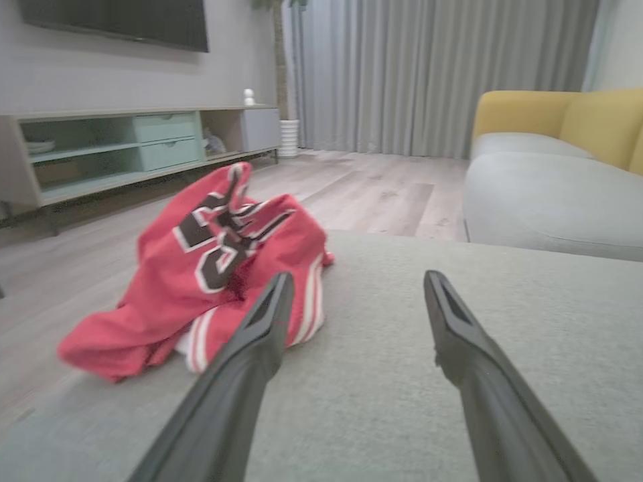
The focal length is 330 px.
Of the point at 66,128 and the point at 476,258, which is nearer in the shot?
the point at 476,258

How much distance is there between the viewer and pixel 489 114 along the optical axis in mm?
2560

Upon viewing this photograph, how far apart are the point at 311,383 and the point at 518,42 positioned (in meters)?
3.843

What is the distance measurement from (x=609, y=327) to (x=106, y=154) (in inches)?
91.31

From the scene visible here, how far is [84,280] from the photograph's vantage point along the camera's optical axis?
116.5 cm

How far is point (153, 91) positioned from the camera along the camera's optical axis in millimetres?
2279

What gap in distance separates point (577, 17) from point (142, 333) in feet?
13.215

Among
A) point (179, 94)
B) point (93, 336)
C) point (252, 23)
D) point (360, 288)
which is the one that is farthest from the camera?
point (252, 23)

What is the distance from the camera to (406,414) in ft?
0.654

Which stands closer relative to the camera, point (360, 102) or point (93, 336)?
point (93, 336)

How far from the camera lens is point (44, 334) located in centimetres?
89.7

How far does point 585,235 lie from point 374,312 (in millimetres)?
517

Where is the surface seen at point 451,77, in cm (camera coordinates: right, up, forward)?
(132.2, 166.9, 325.5)

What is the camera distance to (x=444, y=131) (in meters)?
3.448

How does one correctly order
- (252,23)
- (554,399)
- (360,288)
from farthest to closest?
(252,23)
(360,288)
(554,399)

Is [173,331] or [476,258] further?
[476,258]

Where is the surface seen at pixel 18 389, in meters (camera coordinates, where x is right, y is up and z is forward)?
(-0.648, -0.319, 0.720)

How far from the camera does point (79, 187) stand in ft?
5.398

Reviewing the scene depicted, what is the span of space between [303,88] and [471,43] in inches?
72.34

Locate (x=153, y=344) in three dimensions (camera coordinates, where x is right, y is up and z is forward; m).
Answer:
(-0.120, -0.075, 0.243)

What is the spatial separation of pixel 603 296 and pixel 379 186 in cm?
207.2

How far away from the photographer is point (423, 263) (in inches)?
15.00

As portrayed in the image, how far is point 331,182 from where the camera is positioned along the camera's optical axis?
2.431 meters
